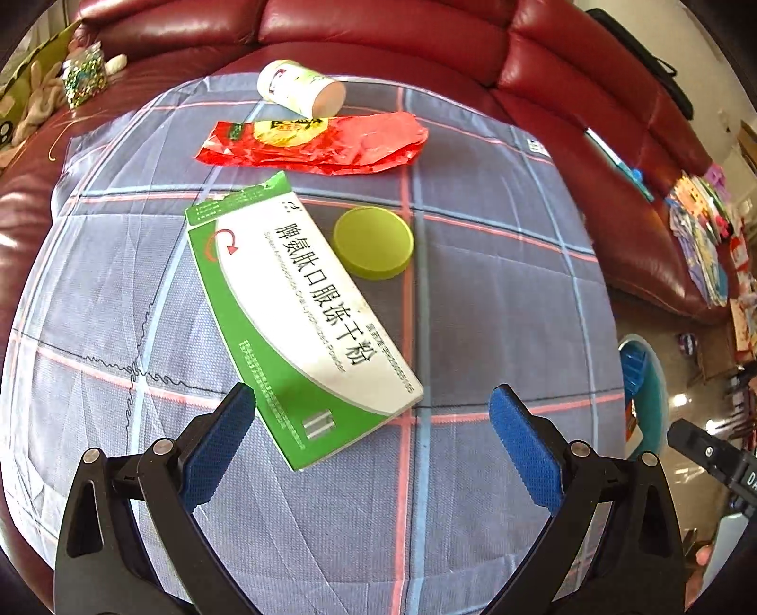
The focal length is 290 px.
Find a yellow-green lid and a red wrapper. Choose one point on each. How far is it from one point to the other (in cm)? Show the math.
Yellow-green lid: pixel (373, 241), depth ≈ 19.1 cm
Red wrapper: pixel (321, 142), depth ≈ 23.1 cm
Difference across the image ≈ 11.5 cm
Depth difference = 23.1 - 19.1 = 4.0 cm
Total distance = √(difference across the image² + depth difference²) = √(11.5² + 4.0²) = 12.2 cm
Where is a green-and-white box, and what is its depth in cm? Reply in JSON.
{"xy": [303, 326], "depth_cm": 13.5}
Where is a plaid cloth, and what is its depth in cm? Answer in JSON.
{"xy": [497, 303], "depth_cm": 20.2}
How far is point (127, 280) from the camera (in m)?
0.155
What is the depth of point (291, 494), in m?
0.130
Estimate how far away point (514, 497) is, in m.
0.147
